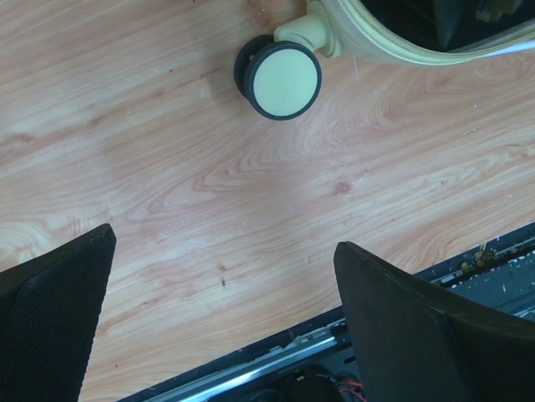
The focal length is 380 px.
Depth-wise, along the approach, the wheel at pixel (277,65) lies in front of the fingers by 0.150 metres.
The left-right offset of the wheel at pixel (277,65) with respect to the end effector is 0.033 metres right.
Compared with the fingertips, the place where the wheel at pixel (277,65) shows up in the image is higher.
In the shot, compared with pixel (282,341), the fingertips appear higher.
